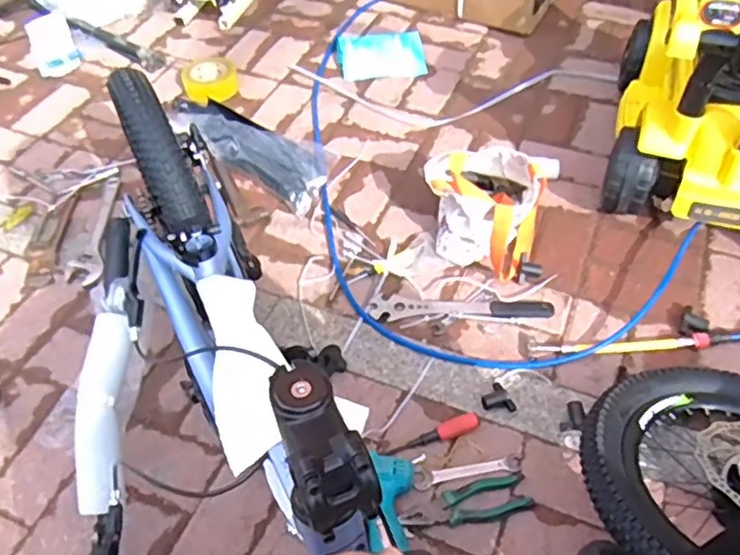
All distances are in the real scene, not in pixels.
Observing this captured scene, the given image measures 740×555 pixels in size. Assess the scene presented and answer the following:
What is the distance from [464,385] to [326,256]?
1.212 feet

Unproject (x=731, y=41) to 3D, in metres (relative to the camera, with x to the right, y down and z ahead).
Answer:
(0.543, -0.354, 0.974)

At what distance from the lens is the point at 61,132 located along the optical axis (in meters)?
1.52

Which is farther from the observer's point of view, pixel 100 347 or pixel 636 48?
pixel 636 48

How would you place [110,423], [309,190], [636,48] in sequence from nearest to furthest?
[110,423] < [309,190] < [636,48]

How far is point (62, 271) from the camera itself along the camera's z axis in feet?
4.04

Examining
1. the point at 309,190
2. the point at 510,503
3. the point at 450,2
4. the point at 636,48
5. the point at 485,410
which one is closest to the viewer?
the point at 510,503

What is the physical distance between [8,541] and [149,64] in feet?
3.98

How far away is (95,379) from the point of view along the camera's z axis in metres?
0.82

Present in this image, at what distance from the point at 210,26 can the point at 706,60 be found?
130.2 centimetres

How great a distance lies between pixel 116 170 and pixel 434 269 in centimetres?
72.2

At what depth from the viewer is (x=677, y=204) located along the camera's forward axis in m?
1.17

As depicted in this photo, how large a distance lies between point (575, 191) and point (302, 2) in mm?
1033

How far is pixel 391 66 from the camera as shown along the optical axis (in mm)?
1644

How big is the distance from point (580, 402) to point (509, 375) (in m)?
0.12

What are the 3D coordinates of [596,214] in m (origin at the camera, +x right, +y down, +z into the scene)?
(0.447, -0.124, 1.280)

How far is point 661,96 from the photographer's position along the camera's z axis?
1274 millimetres

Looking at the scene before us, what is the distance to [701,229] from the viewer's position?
4.004ft

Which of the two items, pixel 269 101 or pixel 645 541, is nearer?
pixel 645 541

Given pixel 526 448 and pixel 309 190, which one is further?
pixel 309 190

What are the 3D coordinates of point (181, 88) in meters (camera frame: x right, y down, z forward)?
(-0.458, -0.459, 1.584)

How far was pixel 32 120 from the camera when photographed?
154.7 centimetres

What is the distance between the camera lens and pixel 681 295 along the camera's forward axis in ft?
3.71
